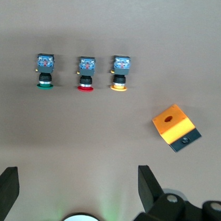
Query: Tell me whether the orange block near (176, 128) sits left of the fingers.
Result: Nope.
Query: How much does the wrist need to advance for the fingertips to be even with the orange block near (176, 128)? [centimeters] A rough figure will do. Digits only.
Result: 28
